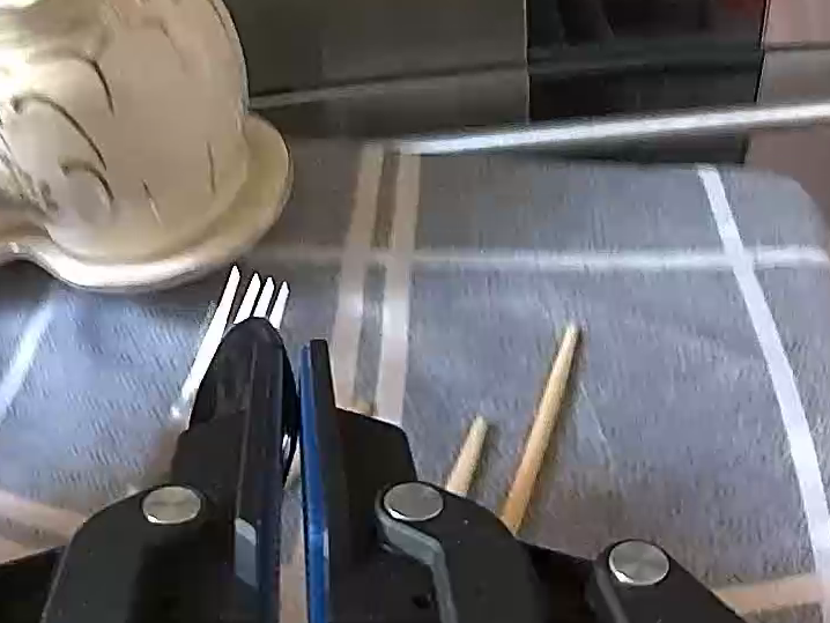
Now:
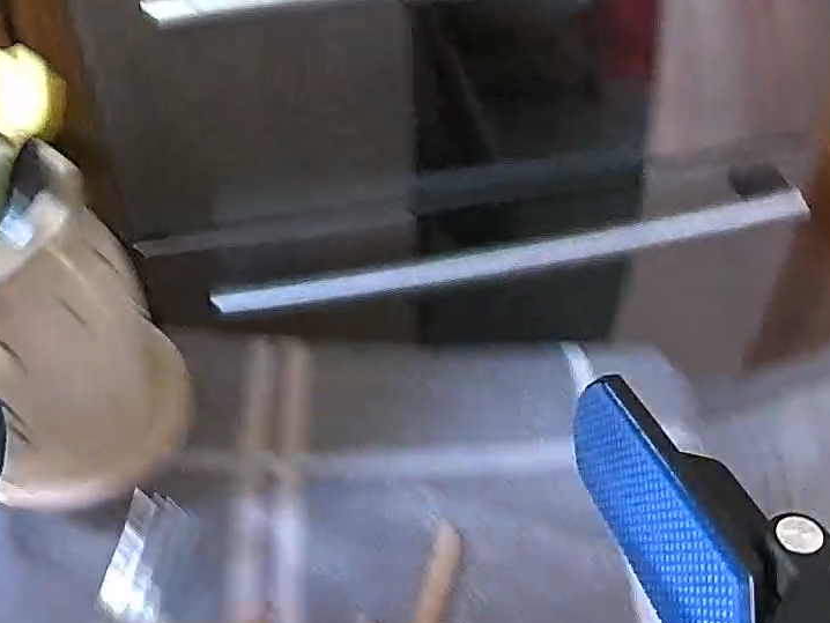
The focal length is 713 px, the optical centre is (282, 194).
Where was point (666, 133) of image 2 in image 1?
[784, 19]
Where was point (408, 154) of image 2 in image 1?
[519, 13]
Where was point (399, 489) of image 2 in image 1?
[518, 289]
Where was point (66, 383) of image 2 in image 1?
[157, 120]
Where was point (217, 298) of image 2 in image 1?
hidden
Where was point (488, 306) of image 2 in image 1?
hidden
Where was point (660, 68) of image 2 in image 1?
out of view
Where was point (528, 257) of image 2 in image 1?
[645, 126]
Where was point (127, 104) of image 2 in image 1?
out of view
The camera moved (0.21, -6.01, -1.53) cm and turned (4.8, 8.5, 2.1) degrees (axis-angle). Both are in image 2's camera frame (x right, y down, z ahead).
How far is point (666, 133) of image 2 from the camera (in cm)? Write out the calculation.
In image 1: (784, 19)
Lens distortion: too large to triangulate
Estimated depth ≈ 49.5 cm
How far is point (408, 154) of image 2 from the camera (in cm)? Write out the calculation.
In image 1: (519, 13)
Lens distortion: too large to triangulate
Estimated depth ≈ 49.1 cm
